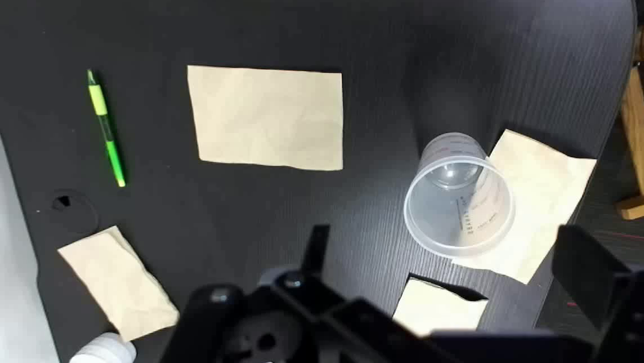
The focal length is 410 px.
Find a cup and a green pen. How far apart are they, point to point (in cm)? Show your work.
Cup: at (459, 207), depth ≈ 43.8 cm
Green pen: at (96, 91), depth ≈ 45.9 cm
Difference across the image ≈ 41.8 cm
Depth difference = 45.9 − 43.8 = 2.1 cm
Distance = √(difference across the image² + depth difference²) = √(41.8² + 2.1²) = 41.9 cm
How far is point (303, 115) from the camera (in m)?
0.446
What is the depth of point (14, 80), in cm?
47.6
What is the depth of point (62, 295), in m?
0.628
